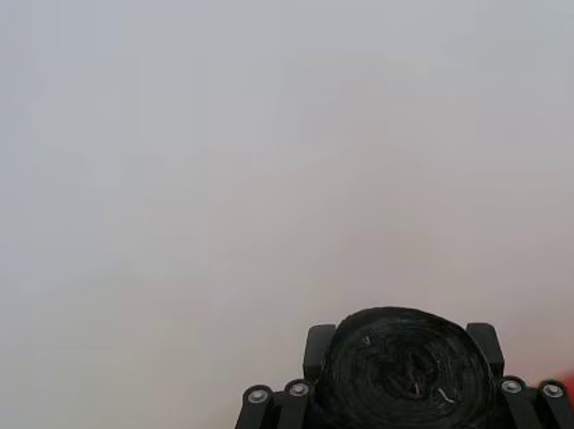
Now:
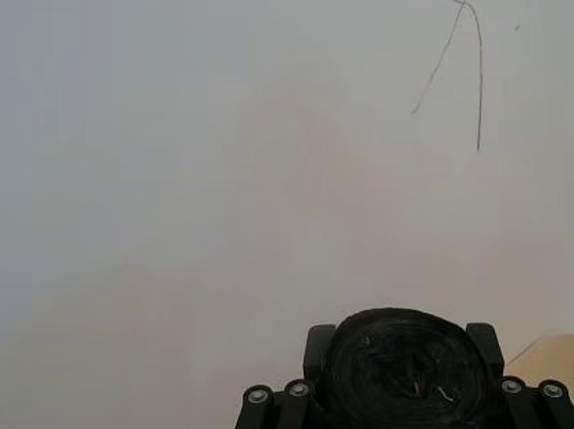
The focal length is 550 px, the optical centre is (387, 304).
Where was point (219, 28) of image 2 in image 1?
out of view
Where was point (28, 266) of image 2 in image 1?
[472, 80]
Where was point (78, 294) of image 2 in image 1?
[492, 110]
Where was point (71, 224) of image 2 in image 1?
[502, 54]
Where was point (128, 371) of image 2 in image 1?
[503, 183]
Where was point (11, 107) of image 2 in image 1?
out of view
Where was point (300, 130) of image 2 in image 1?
out of view
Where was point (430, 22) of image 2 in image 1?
out of view
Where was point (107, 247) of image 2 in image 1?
[517, 77]
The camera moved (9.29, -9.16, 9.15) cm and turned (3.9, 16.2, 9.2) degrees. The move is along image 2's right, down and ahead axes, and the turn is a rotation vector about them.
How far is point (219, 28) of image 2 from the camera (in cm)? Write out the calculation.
In image 1: out of view, so can't triangulate
Depth by eye ≈ 26.7 cm
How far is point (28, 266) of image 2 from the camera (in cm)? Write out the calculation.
In image 1: (472, 80)
Lens distortion: small
Without the rotation = (472, 80) rotated by (-3.9, -16.2, -9.2) degrees = (282, 123)
Disparity in x = 282 − 28 = 254 px
Pixels from centre = 282 − 387 = -105 px
Depth = (focal length × move right − pixels from centre × move ahead) / disparity = (550 × 9.29 − (-105) × 9.15) / 254 = (5109.5 − (-960.75)) / 254 = 6070.25 / 254 = 23.9 cm
